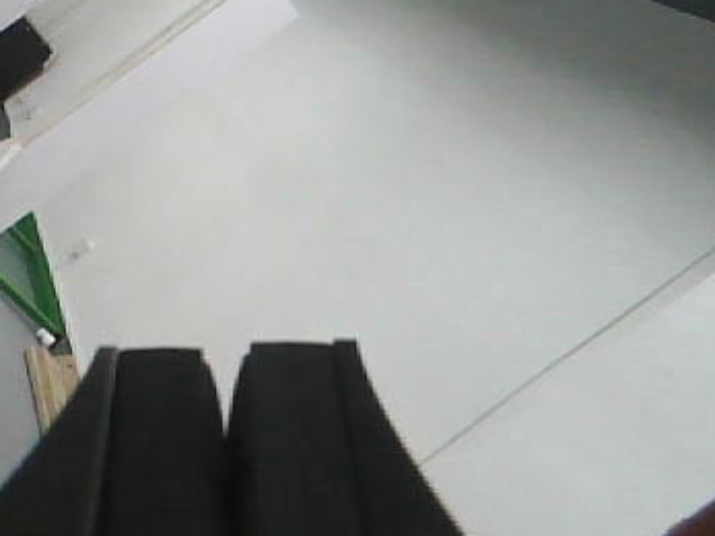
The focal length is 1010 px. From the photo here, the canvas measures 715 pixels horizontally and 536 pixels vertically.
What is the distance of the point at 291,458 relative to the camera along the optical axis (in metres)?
0.097

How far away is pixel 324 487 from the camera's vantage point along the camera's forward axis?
0.094 meters

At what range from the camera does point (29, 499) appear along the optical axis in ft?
0.293

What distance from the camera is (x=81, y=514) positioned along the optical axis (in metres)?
0.087

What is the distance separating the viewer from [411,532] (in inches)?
3.54

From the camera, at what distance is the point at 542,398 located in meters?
2.588

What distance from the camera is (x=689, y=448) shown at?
2263 mm

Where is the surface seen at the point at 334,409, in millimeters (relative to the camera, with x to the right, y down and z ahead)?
(-2, 14, 105)

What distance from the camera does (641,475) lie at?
2276mm

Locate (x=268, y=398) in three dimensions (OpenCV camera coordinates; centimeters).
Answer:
(-0.9, 1.3, 10.4)

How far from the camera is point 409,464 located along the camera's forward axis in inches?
4.16
